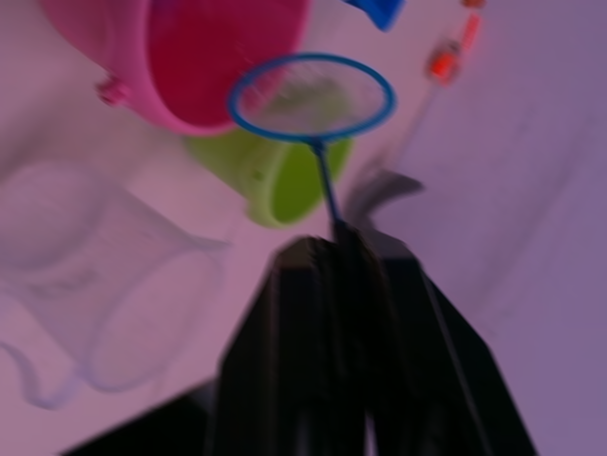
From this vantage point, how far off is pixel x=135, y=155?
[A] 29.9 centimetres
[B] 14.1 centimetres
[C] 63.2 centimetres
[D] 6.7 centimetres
A
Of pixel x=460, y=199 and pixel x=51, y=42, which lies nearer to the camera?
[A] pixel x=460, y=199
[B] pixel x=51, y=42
B
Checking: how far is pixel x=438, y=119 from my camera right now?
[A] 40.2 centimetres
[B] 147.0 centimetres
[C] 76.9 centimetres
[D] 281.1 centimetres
C
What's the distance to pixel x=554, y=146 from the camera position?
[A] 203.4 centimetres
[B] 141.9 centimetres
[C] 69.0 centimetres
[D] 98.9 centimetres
C
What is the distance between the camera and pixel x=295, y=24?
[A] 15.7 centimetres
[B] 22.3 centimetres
B
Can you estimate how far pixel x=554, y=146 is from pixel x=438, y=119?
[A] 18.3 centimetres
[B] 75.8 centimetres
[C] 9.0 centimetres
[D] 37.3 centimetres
A
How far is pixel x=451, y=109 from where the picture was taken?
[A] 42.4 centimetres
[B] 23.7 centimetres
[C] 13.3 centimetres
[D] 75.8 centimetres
D
